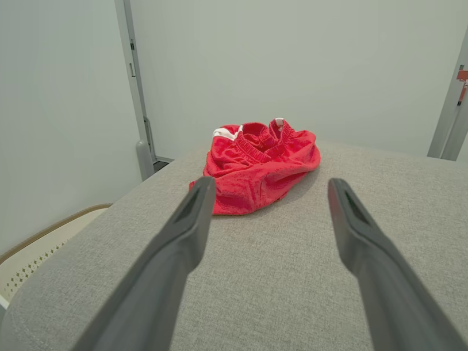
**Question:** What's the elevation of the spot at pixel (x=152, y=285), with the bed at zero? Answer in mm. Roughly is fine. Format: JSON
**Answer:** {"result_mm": 182}

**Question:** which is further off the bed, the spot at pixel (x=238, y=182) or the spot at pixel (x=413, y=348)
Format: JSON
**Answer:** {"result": "spot at pixel (x=413, y=348)"}

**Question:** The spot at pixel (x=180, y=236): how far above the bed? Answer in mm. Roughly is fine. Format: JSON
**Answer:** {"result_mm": 182}

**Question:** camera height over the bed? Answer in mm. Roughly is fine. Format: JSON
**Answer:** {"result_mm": 241}

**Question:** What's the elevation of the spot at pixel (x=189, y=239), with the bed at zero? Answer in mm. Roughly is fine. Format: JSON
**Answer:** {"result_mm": 180}

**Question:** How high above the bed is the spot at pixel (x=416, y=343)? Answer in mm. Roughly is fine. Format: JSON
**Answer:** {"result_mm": 182}

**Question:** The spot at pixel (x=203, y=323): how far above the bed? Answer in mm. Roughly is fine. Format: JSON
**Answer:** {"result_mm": 0}

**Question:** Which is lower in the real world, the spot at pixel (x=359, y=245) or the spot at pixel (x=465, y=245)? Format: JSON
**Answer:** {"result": "spot at pixel (x=465, y=245)"}

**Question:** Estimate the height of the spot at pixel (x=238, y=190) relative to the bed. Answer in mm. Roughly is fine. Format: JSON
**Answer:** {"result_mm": 38}

